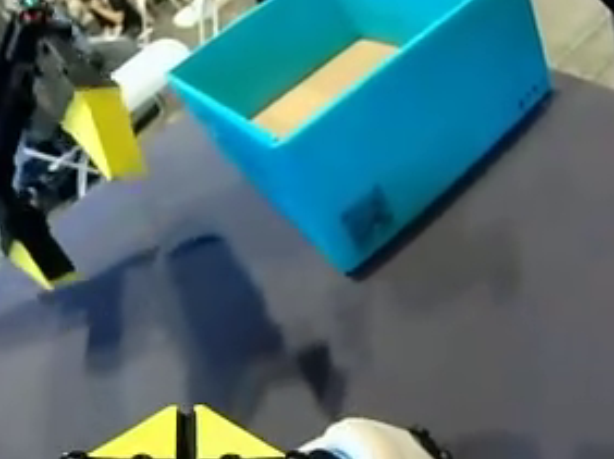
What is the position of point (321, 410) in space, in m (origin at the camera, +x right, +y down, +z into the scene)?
(0.015, 0.129, 0.313)

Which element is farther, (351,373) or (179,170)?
(179,170)

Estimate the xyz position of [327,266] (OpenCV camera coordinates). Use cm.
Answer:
(1.9, 3.3, 41.1)

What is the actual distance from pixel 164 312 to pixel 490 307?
0.327 m

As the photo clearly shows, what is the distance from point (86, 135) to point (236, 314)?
0.272 metres

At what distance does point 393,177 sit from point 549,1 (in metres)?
2.420

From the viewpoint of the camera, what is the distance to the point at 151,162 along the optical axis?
0.763 m

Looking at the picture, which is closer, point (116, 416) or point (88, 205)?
point (116, 416)

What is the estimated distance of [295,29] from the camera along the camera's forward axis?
637 mm

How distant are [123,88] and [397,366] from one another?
58.22 inches

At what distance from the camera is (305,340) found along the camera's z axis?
36.5 centimetres

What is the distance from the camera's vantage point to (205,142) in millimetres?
707

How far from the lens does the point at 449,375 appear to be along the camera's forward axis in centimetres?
29.1

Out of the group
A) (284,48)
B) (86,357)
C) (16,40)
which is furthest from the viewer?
(284,48)

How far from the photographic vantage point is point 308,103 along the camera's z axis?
623 millimetres

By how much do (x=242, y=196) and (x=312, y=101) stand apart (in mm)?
182

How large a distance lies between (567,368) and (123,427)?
37.0 centimetres

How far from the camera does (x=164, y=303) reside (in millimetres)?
475

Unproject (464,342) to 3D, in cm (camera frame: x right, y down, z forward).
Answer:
(11.4, 7.6, 30.3)

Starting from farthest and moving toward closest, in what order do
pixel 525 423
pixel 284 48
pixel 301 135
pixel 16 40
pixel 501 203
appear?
pixel 284 48
pixel 501 203
pixel 301 135
pixel 525 423
pixel 16 40

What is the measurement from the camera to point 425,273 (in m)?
0.358

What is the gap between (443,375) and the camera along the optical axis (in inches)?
11.55

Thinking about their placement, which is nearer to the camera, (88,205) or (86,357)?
(86,357)
